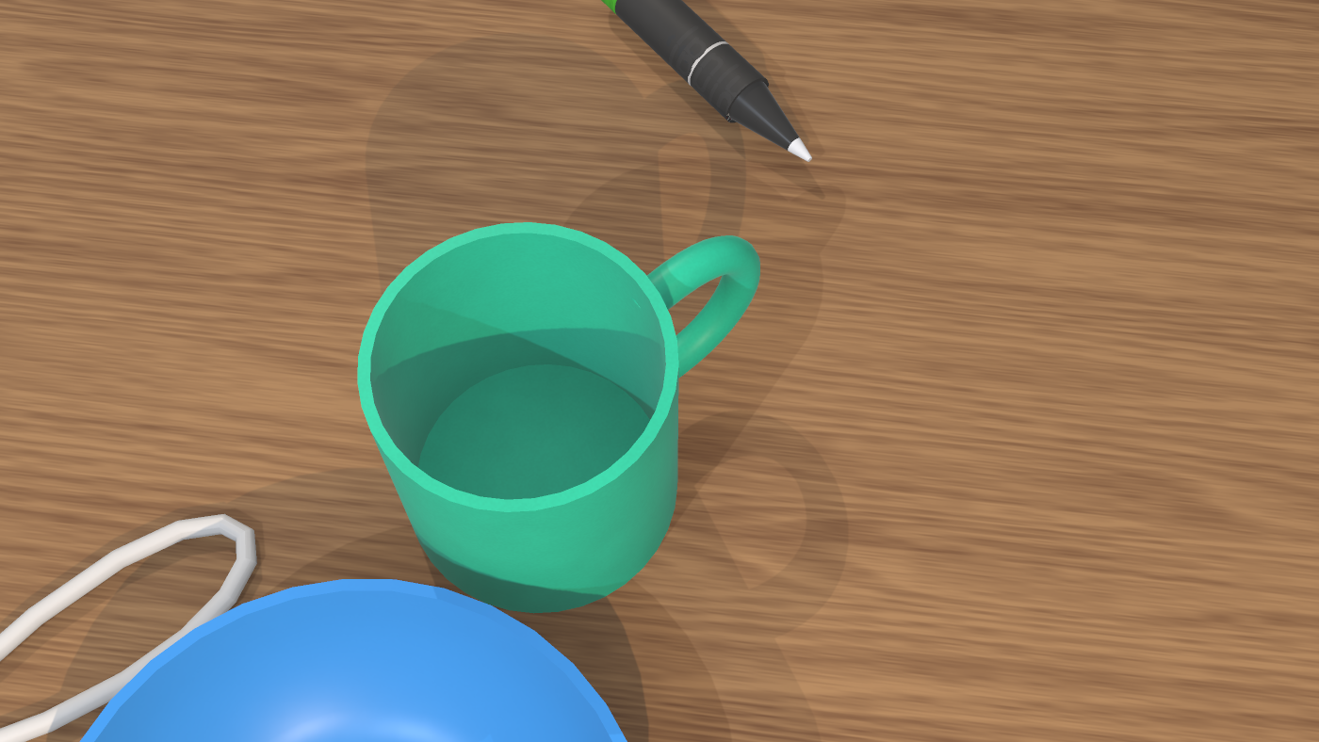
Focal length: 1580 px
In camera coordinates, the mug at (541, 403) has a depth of 0.445 metres.
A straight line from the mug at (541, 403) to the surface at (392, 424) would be 0.059 metres long.
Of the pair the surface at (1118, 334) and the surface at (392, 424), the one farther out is the surface at (1118, 334).
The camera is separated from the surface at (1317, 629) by 0.420 metres.
